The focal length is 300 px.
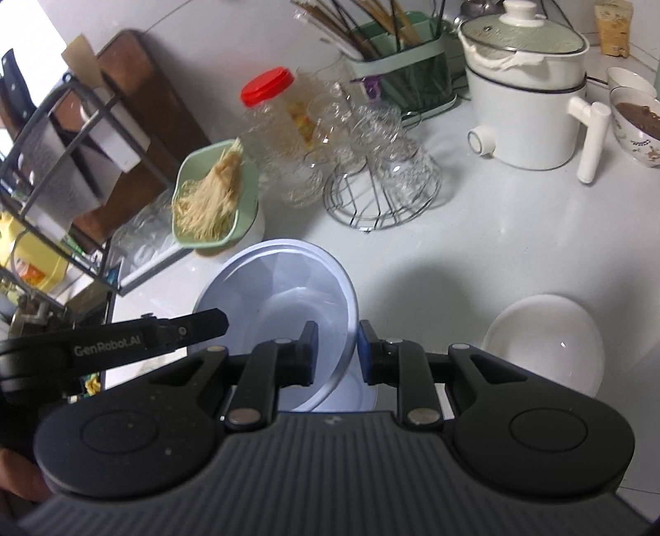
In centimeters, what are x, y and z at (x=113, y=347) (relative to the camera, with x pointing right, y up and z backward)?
(-8.7, -3.7, -9.3)

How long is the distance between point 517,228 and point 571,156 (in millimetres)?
168

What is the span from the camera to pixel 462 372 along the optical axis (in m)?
0.07

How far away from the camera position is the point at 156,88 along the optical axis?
1.218 ft

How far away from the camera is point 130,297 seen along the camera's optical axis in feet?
1.68

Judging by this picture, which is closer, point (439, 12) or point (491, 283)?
point (491, 283)

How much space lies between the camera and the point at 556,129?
0.27 m

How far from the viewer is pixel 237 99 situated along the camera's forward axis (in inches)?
18.52

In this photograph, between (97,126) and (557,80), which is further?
(97,126)

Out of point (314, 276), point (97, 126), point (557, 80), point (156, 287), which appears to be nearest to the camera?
point (314, 276)

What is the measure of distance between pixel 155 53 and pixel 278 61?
0.22 m

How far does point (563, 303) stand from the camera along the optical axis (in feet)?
0.68

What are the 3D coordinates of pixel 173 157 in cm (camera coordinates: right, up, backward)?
(-26.3, 15.6, -43.3)

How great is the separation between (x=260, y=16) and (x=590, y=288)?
0.58 m

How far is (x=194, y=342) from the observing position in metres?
0.14

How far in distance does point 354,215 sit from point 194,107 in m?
0.35

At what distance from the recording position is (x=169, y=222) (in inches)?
20.14

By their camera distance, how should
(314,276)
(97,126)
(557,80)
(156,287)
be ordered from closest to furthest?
1. (314,276)
2. (557,80)
3. (97,126)
4. (156,287)

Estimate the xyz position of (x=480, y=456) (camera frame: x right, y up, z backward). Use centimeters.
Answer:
(2.6, -3.6, -4.1)

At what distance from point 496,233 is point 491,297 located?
80 millimetres

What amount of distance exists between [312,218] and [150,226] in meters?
0.33

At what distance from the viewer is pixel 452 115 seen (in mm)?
454
